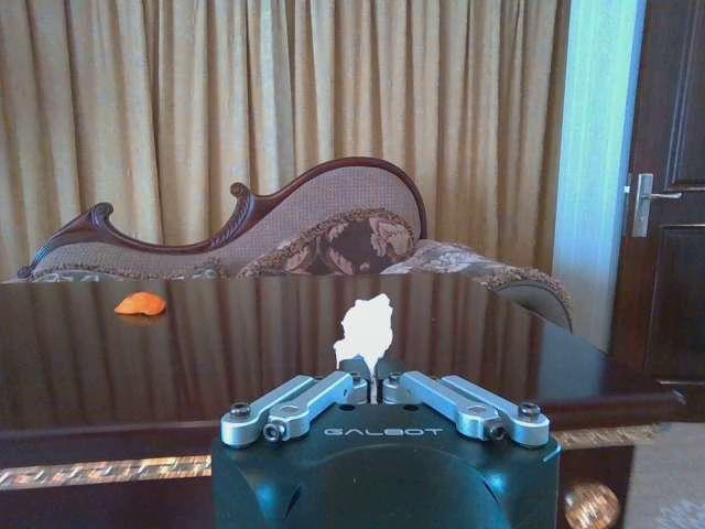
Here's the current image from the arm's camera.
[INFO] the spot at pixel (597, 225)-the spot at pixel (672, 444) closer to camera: spot at pixel (672, 444)
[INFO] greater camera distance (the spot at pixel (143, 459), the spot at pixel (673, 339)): spot at pixel (673, 339)
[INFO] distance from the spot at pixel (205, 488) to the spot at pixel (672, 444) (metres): 1.93
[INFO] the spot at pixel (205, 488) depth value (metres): 0.30
